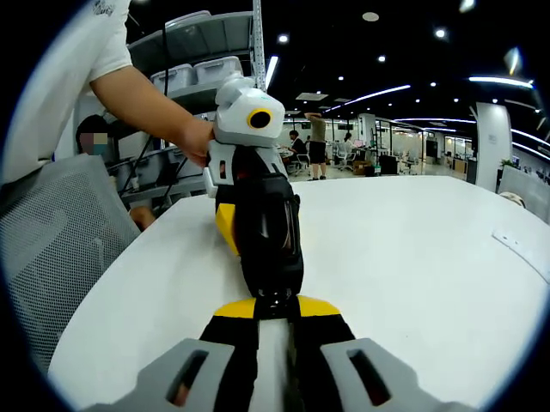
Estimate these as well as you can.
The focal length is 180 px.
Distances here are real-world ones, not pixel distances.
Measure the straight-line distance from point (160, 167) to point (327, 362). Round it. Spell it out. five feet
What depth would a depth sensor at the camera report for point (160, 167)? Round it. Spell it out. four feet
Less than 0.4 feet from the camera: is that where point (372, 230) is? no
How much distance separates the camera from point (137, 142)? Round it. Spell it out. six feet
